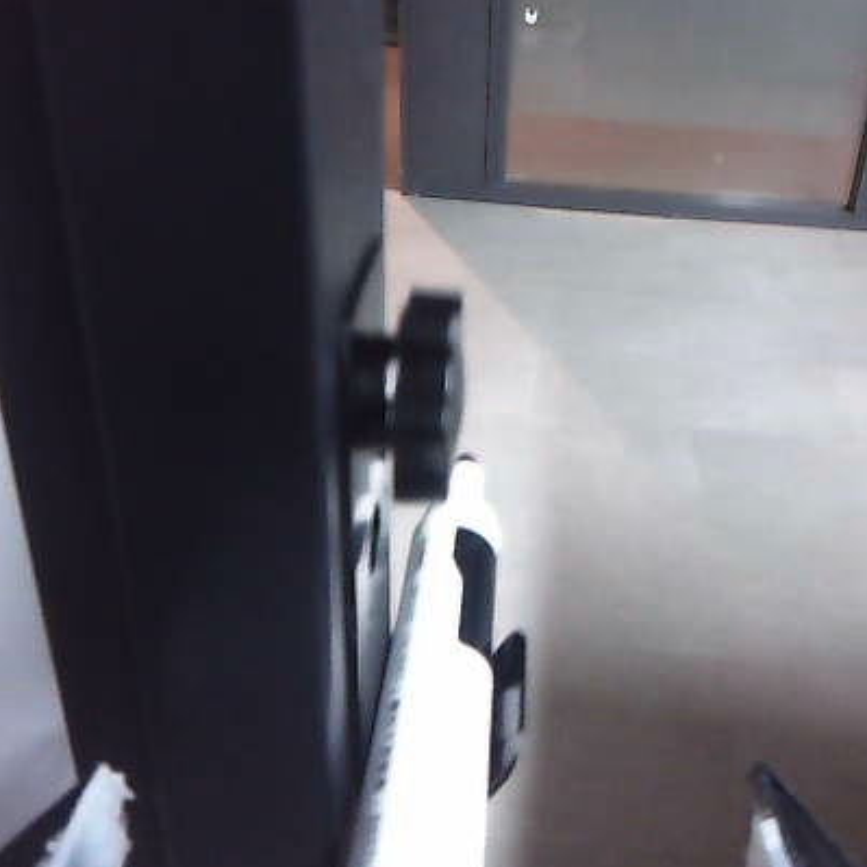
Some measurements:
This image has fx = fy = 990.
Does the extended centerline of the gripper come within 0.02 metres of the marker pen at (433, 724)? No
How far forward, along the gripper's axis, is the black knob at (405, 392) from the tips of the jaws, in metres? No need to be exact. Around 0.03 metres
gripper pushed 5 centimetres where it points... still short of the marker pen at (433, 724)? No
